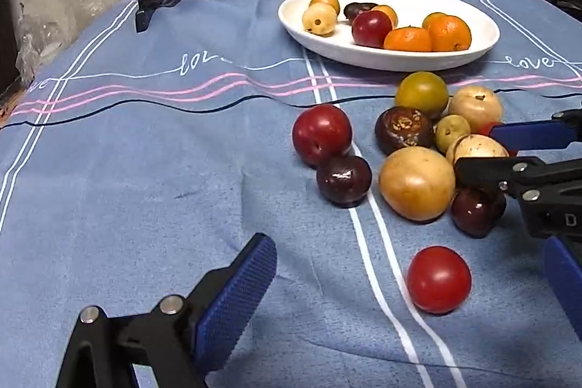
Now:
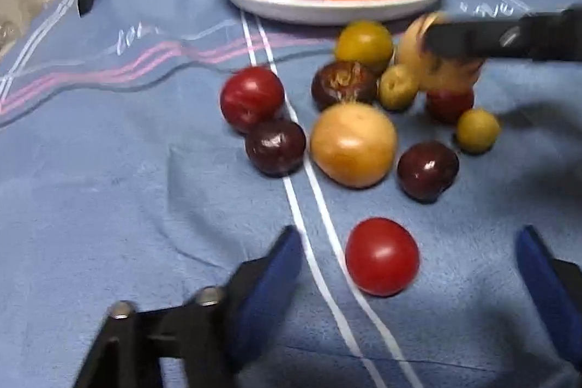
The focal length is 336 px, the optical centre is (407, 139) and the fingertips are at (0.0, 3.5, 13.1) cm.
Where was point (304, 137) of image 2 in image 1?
[371, 172]
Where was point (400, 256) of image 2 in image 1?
[455, 281]
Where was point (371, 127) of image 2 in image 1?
[435, 169]
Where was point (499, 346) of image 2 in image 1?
[536, 358]
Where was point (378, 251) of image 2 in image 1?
[436, 276]
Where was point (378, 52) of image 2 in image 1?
[435, 100]
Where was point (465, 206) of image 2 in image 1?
[509, 242]
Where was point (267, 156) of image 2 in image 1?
[337, 187]
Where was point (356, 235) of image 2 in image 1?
[417, 261]
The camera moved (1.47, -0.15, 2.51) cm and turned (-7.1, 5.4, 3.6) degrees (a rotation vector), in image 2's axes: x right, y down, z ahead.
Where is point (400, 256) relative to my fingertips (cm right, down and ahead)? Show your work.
Match in image 1: (455, 281)
Lens distortion: too large to triangulate
Depth ≈ 12.3 cm
Right of the camera ≈ -0.3 cm
Down from the camera ≈ 4.5 cm
From the fingertips = (right, down, depth) - fingertips = (-0.3, 4.5, 12.3) - (0.0, 3.5, 13.1) = (-0.3, 1.0, -0.8) cm
If I closed now, would that point be between the fingertips? yes
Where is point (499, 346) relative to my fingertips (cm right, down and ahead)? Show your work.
Match in image 1: (536, 358)
Lens distortion: too large to triangulate
Depth ≈ 11.8 cm
Right of the camera ≈ 3.9 cm
Down from the camera ≈ 8.7 cm
From the fingertips = (right, down, depth) - fingertips = (3.9, 8.7, 11.8) - (0.0, 3.5, 13.1) = (3.9, 5.2, -1.3) cm
If I closed now, would that point be between the fingertips? no
